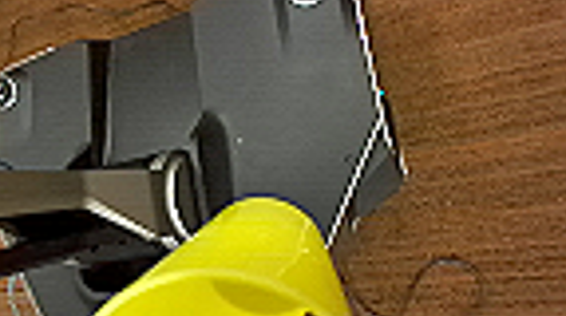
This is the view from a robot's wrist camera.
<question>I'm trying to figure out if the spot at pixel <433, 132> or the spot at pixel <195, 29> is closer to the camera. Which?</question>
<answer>The nearer one is the spot at pixel <195, 29>.</answer>
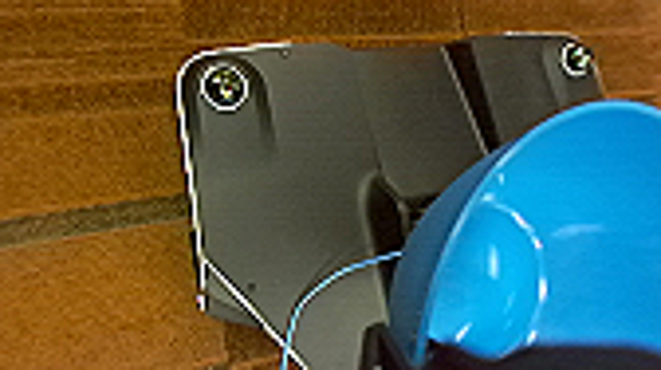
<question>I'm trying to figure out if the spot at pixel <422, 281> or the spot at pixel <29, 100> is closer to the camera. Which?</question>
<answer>The nearer one is the spot at pixel <422, 281>.</answer>
